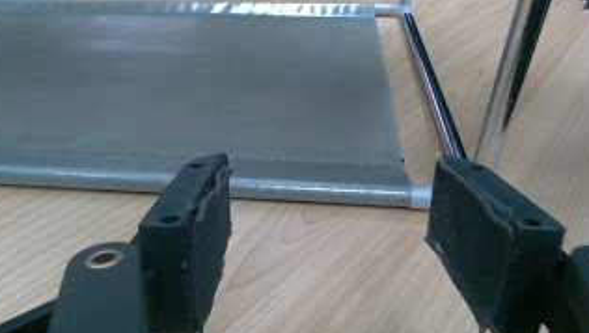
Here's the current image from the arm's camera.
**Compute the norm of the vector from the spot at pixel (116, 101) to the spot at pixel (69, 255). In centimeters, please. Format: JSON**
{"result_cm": 12.9}

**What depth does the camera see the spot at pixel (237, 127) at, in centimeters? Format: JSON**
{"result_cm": 24.3}

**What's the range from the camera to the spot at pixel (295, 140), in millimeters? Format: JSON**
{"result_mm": 233}

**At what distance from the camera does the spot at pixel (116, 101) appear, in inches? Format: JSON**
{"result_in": 10.6}

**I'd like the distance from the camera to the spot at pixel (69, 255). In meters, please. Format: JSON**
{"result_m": 0.172}

